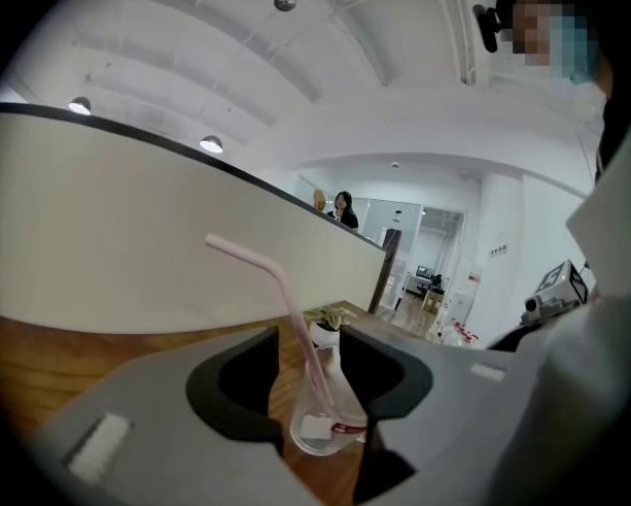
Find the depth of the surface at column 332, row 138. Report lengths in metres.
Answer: Close to 2.140 m.
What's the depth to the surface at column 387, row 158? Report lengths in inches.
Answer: It's roughly 66.3 in from the lens.
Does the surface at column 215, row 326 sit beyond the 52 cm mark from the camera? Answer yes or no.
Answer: No
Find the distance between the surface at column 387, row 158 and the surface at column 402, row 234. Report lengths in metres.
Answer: Close to 1.978 m.
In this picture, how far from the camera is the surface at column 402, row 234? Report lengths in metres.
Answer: The camera is 3.175 m from the surface at column 402, row 234.
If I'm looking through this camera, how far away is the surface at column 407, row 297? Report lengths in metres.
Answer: Roughly 4.636 m from the viewpoint.
